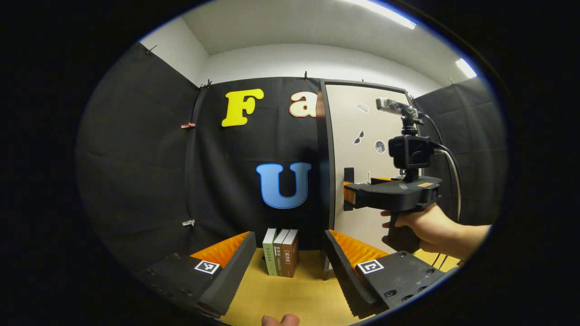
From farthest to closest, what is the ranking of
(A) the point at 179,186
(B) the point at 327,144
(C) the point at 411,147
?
1. (A) the point at 179,186
2. (B) the point at 327,144
3. (C) the point at 411,147

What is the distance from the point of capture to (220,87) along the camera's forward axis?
77.6 centimetres

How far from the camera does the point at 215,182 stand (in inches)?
28.89

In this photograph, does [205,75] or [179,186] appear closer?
[179,186]

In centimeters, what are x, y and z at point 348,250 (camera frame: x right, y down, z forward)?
(5.1, 8.2, 9.6)

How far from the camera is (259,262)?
0.582 metres

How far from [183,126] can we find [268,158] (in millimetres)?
548

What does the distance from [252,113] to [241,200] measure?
0.586 m

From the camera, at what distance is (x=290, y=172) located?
803 mm

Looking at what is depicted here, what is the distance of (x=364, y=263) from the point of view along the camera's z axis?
2.62 inches

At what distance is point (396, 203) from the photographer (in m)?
0.138

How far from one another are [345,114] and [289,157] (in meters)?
0.461

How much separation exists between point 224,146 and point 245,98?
38.3 centimetres

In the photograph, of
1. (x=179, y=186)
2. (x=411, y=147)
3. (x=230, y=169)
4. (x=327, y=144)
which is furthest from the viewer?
(x=230, y=169)

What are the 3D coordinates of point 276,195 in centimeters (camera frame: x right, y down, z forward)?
(-7.3, 19.4, 79.7)

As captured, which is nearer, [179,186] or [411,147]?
[411,147]

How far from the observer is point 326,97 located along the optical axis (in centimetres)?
41.2

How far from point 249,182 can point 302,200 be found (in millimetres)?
323

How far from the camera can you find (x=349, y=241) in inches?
4.41

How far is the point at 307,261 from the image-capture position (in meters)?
0.609

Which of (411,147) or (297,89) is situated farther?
(297,89)

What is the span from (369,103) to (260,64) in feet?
3.034

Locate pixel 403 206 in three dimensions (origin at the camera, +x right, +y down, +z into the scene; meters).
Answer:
(0.142, 0.058, 0.130)
